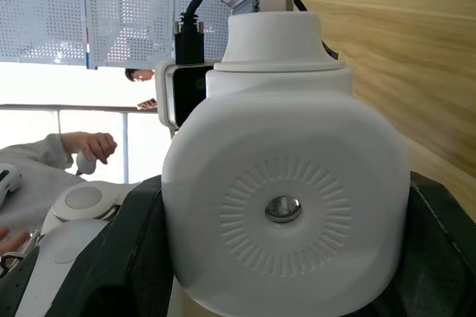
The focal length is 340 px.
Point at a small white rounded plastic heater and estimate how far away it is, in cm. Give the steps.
Location: (286, 175)
Edge pixels: (164, 165), (408, 165)
Size in pixels = 408 - 164 = 244 px
Physical size ~ 5.5 cm
Distance from the camera = focal length * physical size / size in pixels = 340 * 5.5 / 244 = 7.7 cm
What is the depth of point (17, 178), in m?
0.862
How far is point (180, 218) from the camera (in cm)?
7.7
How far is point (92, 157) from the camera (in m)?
0.957
